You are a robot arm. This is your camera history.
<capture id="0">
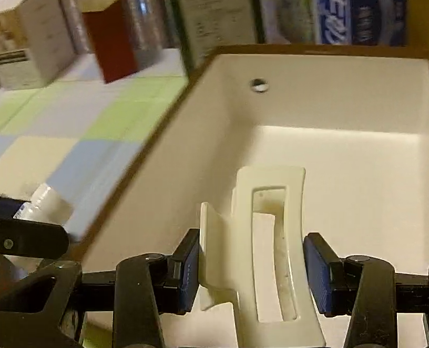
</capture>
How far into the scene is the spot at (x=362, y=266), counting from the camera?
9.4 cm.
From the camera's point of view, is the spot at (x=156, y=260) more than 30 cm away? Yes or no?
No.
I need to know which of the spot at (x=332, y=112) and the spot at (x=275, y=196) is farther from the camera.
The spot at (x=332, y=112).
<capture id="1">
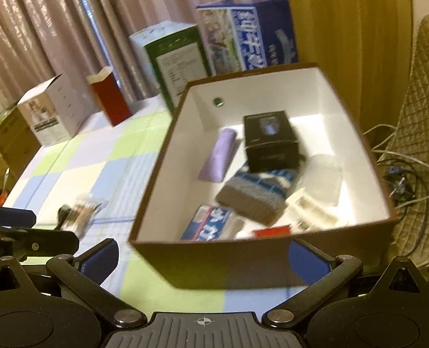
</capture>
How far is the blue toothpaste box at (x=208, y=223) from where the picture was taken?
33.5 cm.
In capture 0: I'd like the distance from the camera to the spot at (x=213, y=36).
52.4 cm.
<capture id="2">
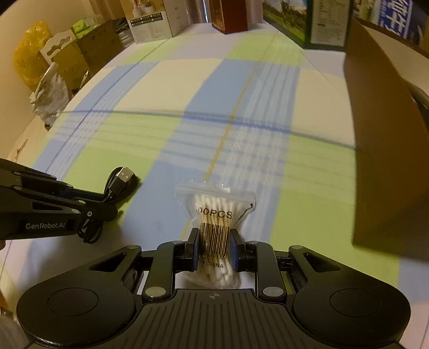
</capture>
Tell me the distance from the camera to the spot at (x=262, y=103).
25.2 cm.
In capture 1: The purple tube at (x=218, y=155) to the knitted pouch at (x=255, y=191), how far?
11.7 cm.
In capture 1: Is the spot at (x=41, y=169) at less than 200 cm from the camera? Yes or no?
Yes.
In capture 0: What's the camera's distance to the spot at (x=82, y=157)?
54.2 cm.
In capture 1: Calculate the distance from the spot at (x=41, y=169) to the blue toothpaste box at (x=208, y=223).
58.7 cm.
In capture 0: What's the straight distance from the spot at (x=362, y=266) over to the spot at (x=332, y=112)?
38.5 cm.
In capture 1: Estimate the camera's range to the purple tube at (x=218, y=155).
44.8 cm.
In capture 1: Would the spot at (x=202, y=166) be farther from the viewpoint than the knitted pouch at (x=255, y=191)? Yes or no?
Yes.
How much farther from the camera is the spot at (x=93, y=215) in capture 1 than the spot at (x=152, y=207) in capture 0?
10.0 cm.
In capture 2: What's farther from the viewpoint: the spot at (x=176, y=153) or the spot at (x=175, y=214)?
The spot at (x=176, y=153).
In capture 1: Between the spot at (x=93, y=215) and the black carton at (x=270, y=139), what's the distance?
33.8 cm.
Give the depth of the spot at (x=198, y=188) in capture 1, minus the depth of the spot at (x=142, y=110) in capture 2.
13.7 cm.
